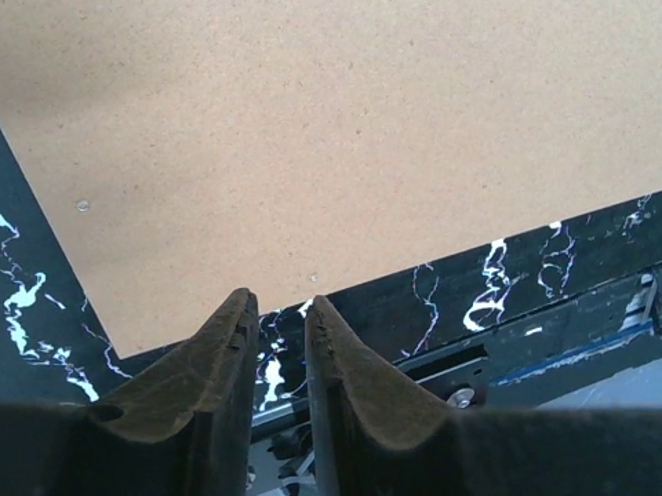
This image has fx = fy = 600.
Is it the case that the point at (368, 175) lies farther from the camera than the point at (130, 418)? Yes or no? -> yes
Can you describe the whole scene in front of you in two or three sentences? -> A large, plain tan board with a speckled surface fills most of the view, bordered by a black surface with white marble-like veining. Two dark gripper fingers reach in from the bottom edge. Below the black surface, at the lower right, there are dark metal-looking parts and a patch of pale grey-blue.
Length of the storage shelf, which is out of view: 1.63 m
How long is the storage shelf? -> The storage shelf is 1.63 m long.
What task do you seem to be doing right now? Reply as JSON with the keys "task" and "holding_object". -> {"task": "unclear; the gripper is over the edge of a tan board on a black marbled surface", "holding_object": false}
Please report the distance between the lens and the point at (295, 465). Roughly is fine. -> That's 16 inches.
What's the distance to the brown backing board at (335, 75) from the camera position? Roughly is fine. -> Estimated at 8 inches.
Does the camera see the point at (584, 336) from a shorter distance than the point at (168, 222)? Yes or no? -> no
